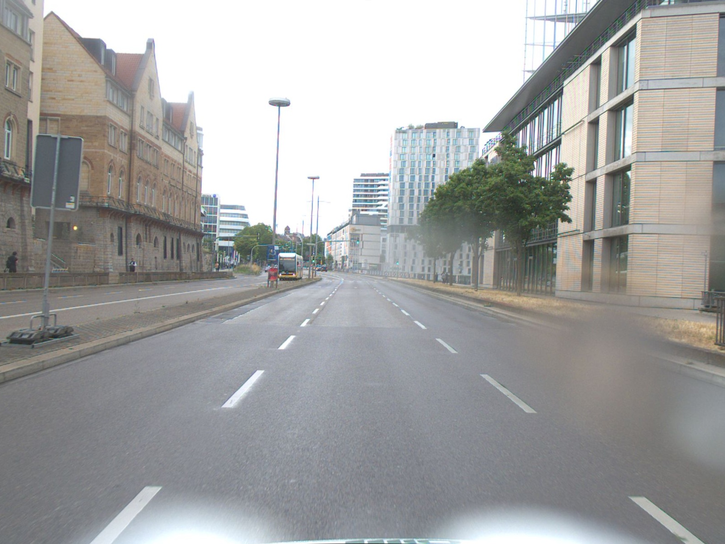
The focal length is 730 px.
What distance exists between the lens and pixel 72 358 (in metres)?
11.9

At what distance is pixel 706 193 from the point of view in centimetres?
3790

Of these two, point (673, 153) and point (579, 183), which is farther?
point (579, 183)

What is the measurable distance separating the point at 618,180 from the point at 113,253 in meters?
41.1

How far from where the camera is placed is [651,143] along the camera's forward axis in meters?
38.8

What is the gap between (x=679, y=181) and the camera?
38333 mm

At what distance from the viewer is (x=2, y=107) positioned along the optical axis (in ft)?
139

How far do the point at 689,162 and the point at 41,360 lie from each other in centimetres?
3561

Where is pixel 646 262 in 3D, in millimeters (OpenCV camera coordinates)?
(14880, -466, 38254)

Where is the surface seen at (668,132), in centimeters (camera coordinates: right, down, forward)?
(1614, -703, 3857)

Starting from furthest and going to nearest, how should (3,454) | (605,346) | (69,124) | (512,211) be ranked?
(69,124) → (512,211) → (605,346) → (3,454)

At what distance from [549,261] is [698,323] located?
1475 inches

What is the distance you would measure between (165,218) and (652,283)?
55665mm

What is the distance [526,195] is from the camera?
4170 centimetres

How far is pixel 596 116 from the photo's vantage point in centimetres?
4608

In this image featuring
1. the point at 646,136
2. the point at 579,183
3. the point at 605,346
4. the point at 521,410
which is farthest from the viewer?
the point at 579,183

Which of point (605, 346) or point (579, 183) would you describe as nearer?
point (605, 346)

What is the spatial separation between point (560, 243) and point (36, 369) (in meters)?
46.6

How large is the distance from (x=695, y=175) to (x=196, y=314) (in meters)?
28.3

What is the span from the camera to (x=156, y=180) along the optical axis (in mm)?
73672

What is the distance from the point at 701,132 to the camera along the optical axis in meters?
38.0

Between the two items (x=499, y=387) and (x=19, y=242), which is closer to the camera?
(x=499, y=387)

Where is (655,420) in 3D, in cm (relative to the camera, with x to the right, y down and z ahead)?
(309, 150, 773)
